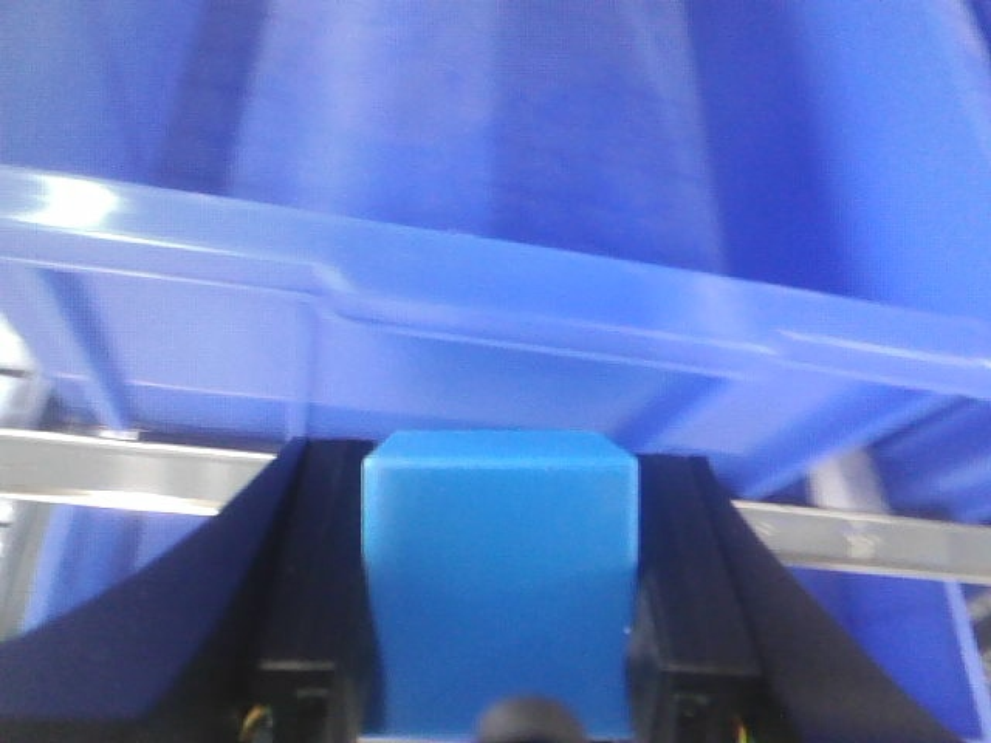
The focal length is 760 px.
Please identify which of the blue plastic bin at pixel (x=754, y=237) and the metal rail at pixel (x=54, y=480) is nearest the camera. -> the metal rail
